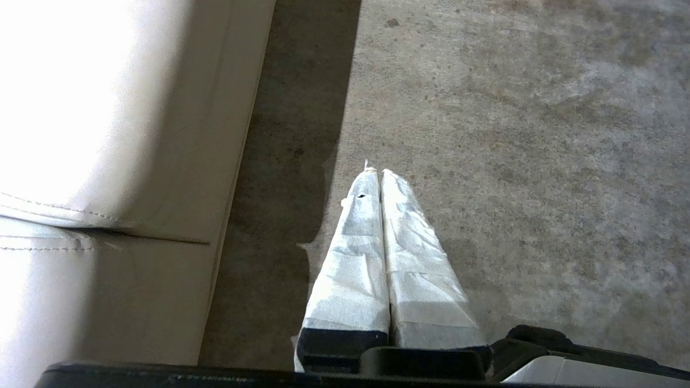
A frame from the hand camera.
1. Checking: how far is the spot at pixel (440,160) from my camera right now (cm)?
66.6 cm
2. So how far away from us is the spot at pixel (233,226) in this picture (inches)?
24.5 in
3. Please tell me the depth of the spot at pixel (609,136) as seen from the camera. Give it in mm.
687 mm
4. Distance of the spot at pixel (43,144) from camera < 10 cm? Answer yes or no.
no
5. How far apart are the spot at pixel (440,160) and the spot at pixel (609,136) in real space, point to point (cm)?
34.7 cm
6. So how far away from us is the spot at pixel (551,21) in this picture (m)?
0.724 m
